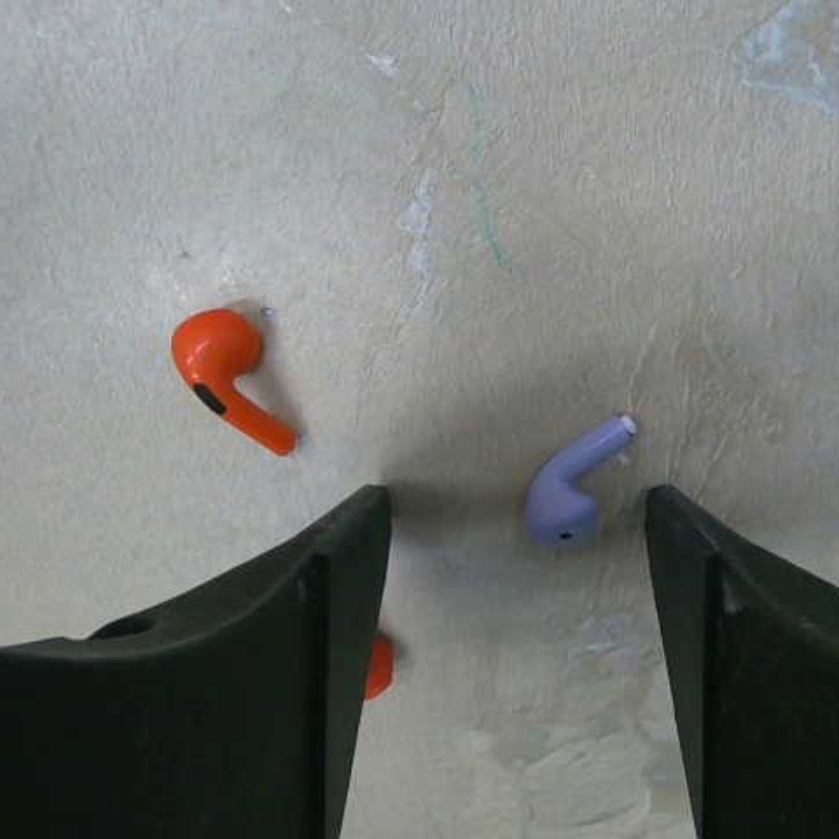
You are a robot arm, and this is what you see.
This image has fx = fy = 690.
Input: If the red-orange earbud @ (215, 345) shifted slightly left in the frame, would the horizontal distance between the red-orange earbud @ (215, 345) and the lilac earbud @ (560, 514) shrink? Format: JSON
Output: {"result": "no"}
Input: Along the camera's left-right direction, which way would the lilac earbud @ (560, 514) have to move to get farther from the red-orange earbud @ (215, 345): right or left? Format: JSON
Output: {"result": "right"}
